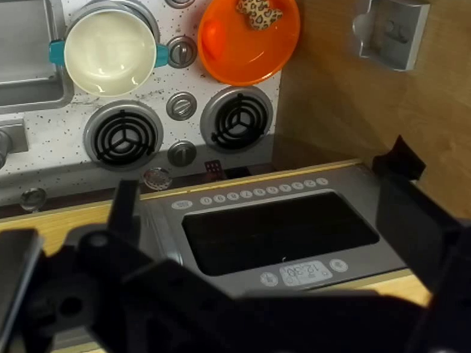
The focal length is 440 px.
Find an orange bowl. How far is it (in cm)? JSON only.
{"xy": [246, 58], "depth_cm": 70.7}
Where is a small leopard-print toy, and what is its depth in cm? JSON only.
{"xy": [259, 8], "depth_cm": 66.6}
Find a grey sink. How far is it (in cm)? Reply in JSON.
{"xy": [12, 34], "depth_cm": 67.8}
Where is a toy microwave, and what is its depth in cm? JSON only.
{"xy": [283, 233], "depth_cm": 48.7}
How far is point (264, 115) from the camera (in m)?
0.80
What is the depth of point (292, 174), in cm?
57.5
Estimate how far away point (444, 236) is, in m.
0.12
